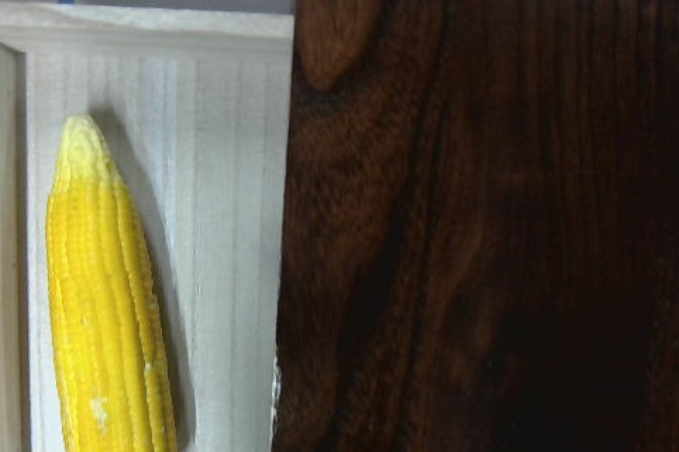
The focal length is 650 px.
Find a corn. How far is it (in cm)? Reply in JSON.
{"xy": [103, 304], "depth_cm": 28.6}
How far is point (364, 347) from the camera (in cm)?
24.9
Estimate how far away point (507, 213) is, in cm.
24.4
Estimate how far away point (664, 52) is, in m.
0.237
